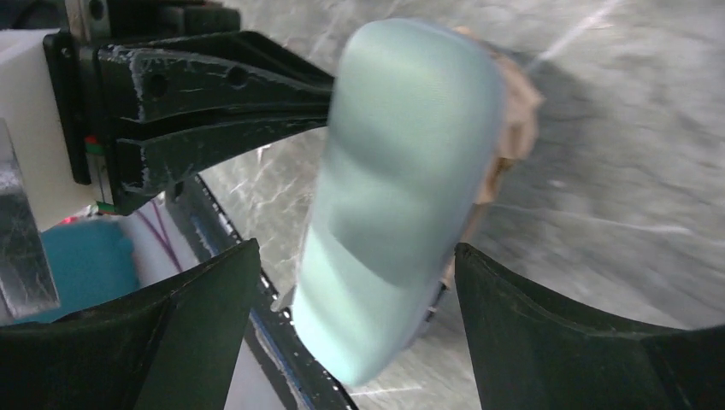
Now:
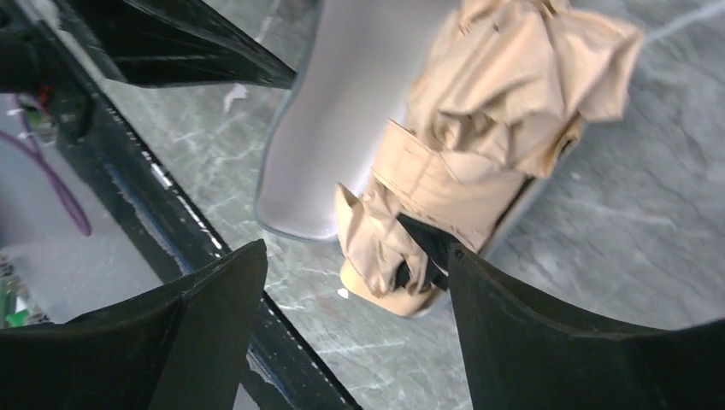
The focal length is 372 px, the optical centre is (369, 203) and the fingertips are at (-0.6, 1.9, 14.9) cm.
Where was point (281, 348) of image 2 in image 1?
[321, 389]
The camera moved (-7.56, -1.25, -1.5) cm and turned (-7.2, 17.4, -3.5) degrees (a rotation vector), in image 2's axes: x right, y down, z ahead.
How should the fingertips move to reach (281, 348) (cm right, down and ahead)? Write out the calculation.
In image 1: (321, 389)
Lens distortion: small
Corrected for the turn = (321, 389) rotated by (7.2, -17.4, 3.5) degrees = (193, 341)
Shift in x = 193 - 281 = -88 px
Pixels from centre = 193 - 369 = -176 px
Depth = (focal length * move right - pixels from centre * move ahead) / shift = (372 * (-7.56) - (-176) * (-1.5)) / (-88) = (-2812.32 - 264) / (-88) = -3076.32 / (-88) = 35.0 cm
Right of the camera: about -8.3 cm
Down from the camera: about 13.8 cm
From the fingertips = (right, down, depth) - fingertips = (-8.3, 13.8, 35.0) - (-0.6, 1.9, 14.9) = (-7.7, 11.9, 20.1) cm
Would the fingertips close on that exact spot? no
